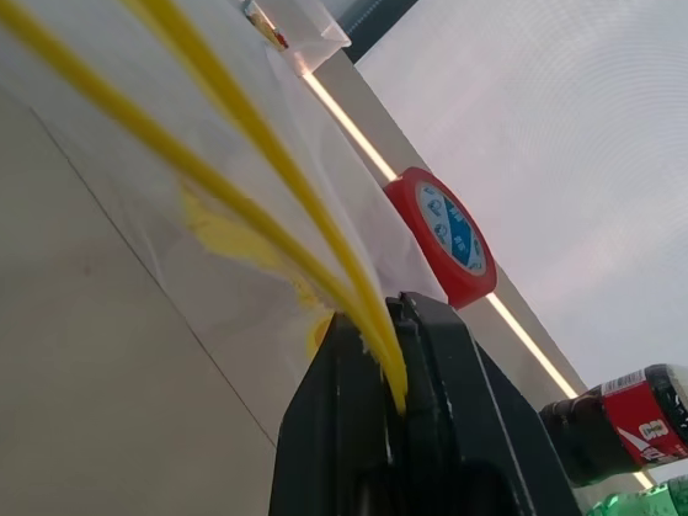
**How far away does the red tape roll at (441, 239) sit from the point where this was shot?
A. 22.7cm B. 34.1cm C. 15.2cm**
B.

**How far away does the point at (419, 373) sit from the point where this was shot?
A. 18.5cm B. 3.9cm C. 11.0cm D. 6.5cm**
D.

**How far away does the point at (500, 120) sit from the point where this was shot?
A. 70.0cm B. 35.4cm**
A.

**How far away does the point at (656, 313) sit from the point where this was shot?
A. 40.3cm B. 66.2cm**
B.

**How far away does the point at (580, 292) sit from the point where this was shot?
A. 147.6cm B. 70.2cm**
B.

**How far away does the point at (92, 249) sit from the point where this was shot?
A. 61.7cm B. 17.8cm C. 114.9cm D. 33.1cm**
B.

